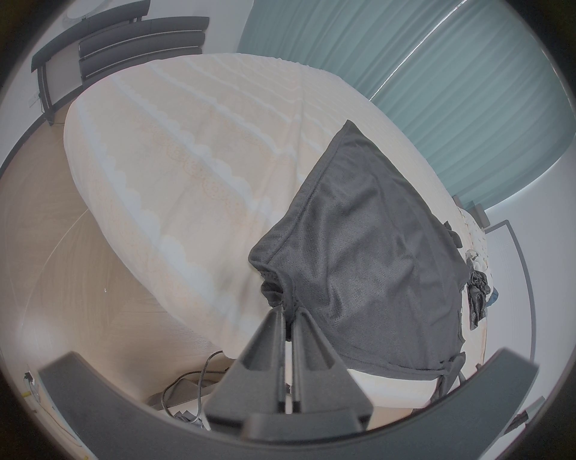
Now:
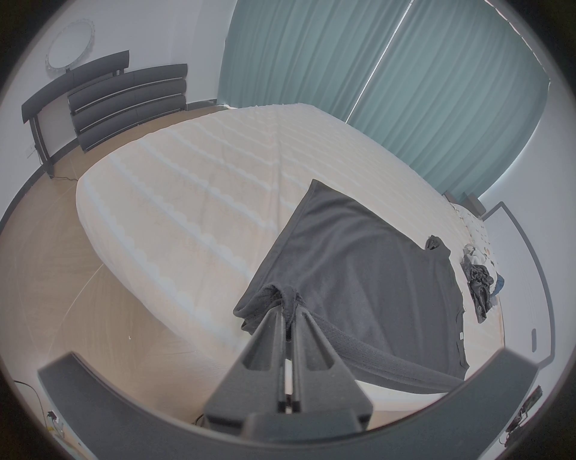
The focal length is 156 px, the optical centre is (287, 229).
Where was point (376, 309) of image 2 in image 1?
[400, 283]
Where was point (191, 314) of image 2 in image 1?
[155, 246]
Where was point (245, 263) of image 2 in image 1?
[248, 186]
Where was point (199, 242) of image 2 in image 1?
[190, 152]
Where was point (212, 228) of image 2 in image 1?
[212, 140]
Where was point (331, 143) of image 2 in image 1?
[355, 109]
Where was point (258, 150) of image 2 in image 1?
[279, 88]
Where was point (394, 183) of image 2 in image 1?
[413, 166]
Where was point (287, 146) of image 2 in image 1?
[311, 95]
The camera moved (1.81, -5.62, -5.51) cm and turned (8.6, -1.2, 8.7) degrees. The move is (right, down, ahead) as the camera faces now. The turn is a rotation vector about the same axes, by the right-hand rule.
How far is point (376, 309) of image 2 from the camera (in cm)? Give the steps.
Same point in image 1: (400, 283)
Lens distortion: too large to triangulate
Depth by eye: about 20.8 cm
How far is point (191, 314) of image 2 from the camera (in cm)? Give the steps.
Same point in image 1: (155, 246)
Lens distortion: too large to triangulate
Depth by eye: about 14.4 cm
